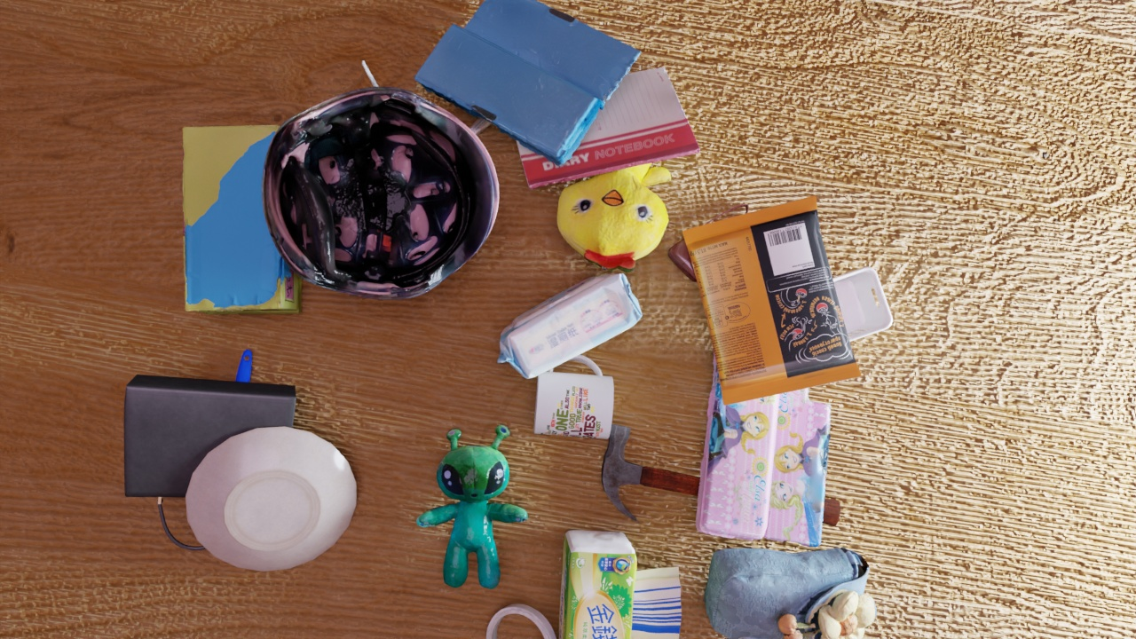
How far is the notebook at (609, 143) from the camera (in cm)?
99.5
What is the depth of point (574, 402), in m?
0.952
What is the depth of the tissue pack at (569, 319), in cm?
96.6
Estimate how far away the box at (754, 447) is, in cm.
99.4
